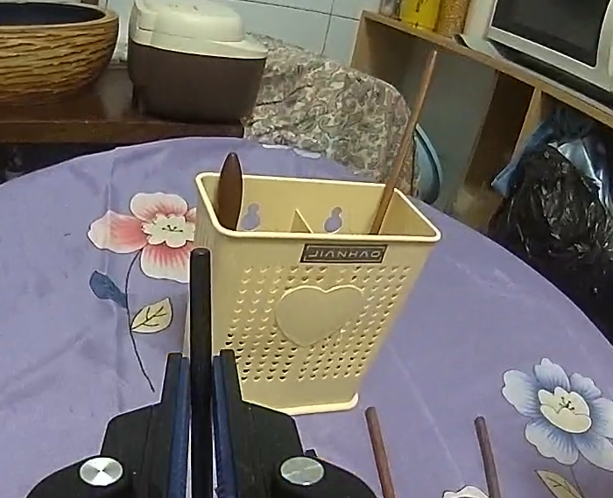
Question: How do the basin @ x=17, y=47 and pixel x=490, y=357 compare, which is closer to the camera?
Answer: pixel x=490, y=357

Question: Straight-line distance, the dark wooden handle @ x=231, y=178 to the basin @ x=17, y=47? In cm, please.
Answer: 60.0

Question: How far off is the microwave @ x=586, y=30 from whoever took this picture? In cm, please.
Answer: 89.6

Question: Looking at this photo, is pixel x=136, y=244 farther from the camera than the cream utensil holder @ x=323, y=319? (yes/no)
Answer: Yes

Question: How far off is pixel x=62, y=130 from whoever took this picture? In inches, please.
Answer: 29.7

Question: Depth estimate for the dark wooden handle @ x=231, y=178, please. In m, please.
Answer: 0.313

